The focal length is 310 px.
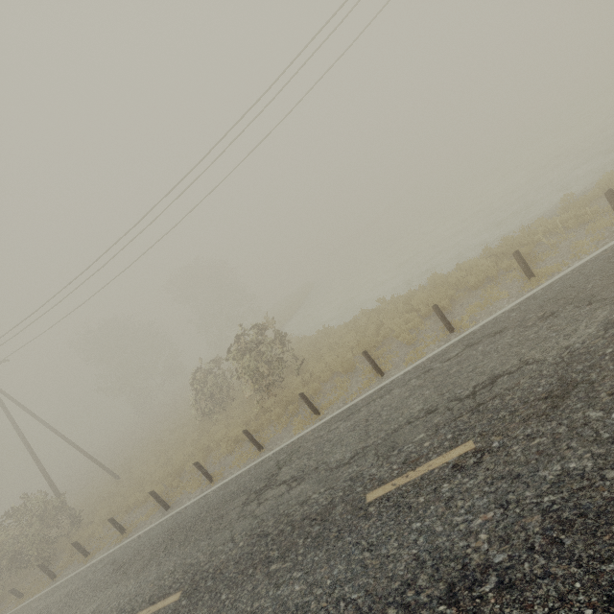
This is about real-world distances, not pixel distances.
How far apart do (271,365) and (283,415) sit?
3.10 m

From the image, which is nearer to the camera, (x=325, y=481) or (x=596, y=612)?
(x=596, y=612)

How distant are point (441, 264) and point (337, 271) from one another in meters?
27.3

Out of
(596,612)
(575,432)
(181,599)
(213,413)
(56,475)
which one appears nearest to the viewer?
(596,612)

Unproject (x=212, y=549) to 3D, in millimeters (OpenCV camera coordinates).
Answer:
(-2369, 6072, 7695)

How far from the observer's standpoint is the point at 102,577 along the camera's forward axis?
1059 cm

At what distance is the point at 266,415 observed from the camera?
12820 millimetres

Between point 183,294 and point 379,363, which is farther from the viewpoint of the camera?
point 183,294

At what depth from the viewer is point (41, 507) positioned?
17422mm

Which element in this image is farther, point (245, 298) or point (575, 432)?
point (245, 298)

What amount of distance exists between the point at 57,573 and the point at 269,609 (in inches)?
651

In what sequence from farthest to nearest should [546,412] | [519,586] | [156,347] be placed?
[156,347]
[546,412]
[519,586]

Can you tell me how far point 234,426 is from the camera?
556 inches

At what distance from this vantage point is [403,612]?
3.96 meters

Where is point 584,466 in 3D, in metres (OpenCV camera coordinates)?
(3.58, 2.06, 3.96)

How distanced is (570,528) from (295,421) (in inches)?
338

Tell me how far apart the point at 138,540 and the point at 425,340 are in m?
12.5

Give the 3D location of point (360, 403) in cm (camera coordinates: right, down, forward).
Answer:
(156, 283, 902)
